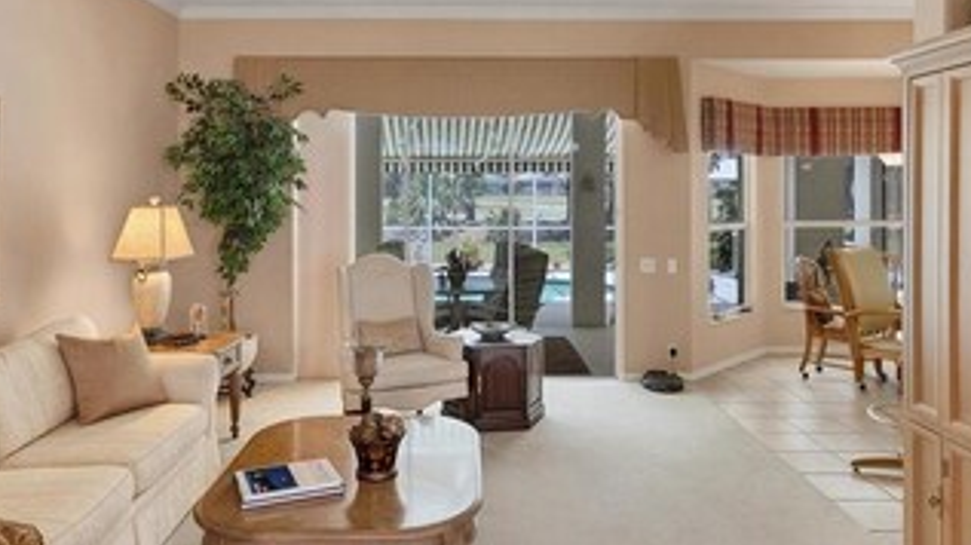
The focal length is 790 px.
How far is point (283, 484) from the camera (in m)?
2.758
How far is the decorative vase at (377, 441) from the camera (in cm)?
291.0
